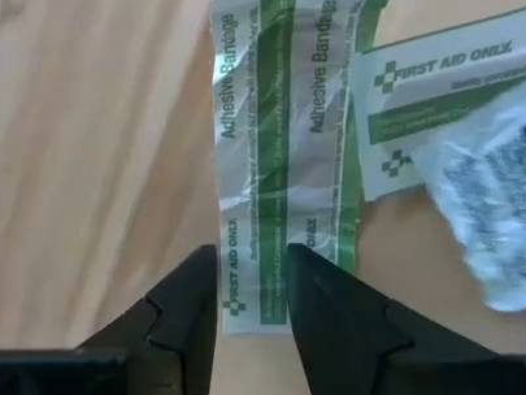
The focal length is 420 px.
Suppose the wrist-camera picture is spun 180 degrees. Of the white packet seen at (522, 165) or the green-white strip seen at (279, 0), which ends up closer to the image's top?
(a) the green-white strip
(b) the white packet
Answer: b
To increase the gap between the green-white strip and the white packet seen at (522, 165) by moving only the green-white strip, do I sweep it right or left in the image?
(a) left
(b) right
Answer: a
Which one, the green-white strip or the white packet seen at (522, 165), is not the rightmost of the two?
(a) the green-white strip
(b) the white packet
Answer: a
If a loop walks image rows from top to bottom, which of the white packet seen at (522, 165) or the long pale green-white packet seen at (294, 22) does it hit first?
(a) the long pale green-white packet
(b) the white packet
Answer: a
